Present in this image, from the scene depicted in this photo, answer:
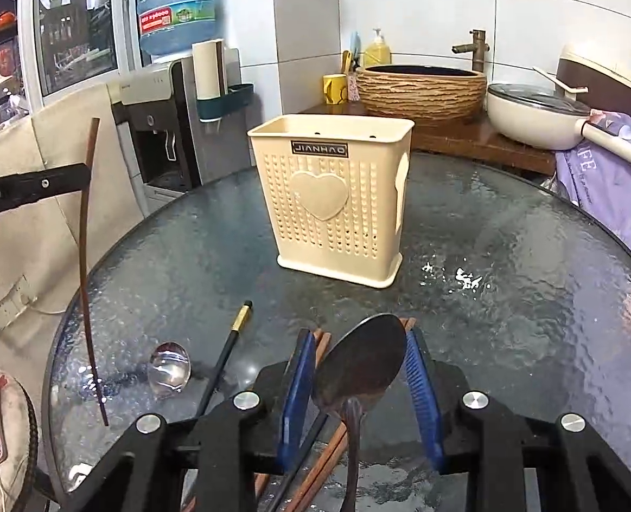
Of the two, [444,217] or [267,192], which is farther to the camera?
[444,217]

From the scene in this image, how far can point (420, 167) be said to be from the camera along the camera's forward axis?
23.15 inches

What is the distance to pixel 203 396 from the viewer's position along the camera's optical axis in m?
0.25

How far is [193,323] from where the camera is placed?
0.32m

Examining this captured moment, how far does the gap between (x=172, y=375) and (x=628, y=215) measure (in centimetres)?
81.3

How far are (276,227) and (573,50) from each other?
964 millimetres

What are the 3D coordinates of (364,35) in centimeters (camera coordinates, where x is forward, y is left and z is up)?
(106.6, -16.1, 84.4)

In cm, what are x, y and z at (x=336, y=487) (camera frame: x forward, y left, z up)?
(18.3, -0.9, -15.4)

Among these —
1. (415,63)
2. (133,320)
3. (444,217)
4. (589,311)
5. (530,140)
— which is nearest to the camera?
(589,311)

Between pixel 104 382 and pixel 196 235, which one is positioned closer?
pixel 104 382

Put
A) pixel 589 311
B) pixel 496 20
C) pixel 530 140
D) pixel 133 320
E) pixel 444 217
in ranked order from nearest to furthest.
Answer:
pixel 589 311 → pixel 133 320 → pixel 444 217 → pixel 530 140 → pixel 496 20

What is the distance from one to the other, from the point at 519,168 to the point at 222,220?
0.65 m

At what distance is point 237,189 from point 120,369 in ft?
1.24

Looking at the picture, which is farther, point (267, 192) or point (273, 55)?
point (273, 55)

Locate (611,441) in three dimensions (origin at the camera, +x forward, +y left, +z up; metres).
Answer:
(0.153, -0.226, -0.152)

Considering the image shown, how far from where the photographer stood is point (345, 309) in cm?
31.8

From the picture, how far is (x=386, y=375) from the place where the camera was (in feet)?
0.39

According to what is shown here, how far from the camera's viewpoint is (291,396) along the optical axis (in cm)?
8.0

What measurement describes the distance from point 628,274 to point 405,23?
1110 millimetres

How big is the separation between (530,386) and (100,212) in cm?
125.3

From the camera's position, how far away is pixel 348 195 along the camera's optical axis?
28.7cm

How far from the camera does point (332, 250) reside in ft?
1.10

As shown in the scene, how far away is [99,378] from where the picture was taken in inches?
10.61
